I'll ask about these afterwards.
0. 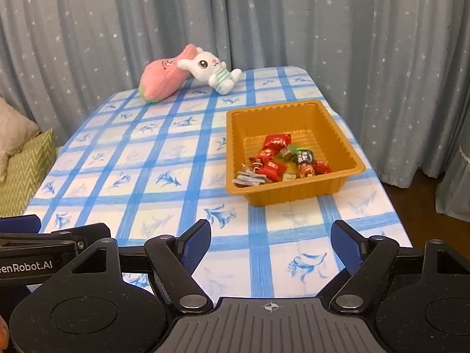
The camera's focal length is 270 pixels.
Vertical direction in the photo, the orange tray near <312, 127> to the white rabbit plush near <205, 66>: up.
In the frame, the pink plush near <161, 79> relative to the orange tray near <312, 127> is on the left.
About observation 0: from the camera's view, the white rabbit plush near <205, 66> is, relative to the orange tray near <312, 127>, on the left.
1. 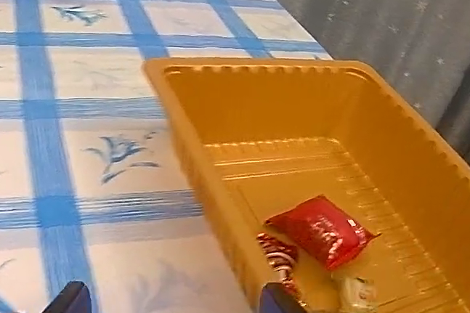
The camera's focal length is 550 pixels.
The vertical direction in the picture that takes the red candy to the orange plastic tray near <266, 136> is up.
